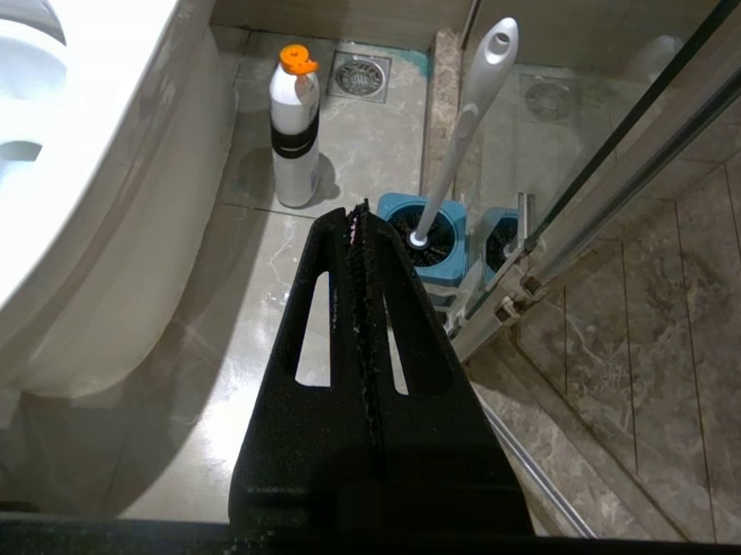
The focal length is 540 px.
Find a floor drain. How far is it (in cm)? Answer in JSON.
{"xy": [359, 71], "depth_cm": 90.5}
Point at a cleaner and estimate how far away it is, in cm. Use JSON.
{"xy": [296, 86], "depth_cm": 58.3}
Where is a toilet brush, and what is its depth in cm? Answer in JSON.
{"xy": [426, 220], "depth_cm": 54.7}
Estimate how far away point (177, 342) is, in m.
0.72
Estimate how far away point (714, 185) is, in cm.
77.5
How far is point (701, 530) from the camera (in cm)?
58.2
